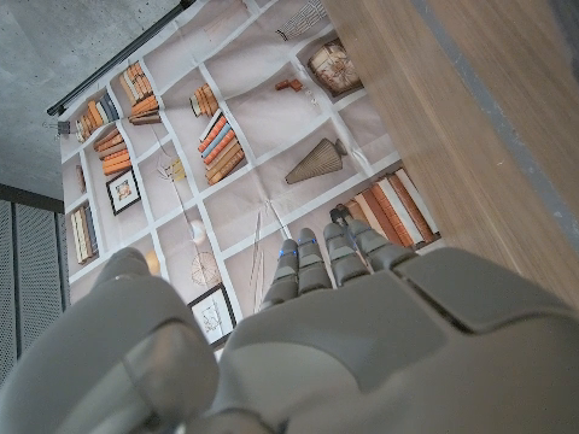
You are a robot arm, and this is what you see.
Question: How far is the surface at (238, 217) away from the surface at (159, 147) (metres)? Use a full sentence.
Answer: In the real scene, the surface at (238, 217) and the surface at (159, 147) are separated by 0.318 metres, point to point.

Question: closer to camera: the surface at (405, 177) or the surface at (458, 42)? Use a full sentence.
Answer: Between the surface at (458, 42) and the surface at (405, 177), the nearer to the camera turns out to be the surface at (458, 42).

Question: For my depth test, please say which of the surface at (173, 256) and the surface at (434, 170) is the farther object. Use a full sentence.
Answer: For the surface at (173, 256) versus the surface at (434, 170), the deeper object is the surface at (173, 256).

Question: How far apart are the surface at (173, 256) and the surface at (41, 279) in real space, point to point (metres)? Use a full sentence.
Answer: The Euclidean distance from the surface at (173, 256) to the surface at (41, 279) measures 1.093 metres.

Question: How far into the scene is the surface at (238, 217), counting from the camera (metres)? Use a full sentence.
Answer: The surface at (238, 217) sits 0.598 metres from the camera.

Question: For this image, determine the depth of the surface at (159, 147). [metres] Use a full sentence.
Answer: The picture puts the surface at (159, 147) at a depth of 0.716 metres.

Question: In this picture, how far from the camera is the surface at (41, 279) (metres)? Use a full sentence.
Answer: In this image, the depth of the surface at (41, 279) is roughly 1.204 metres.

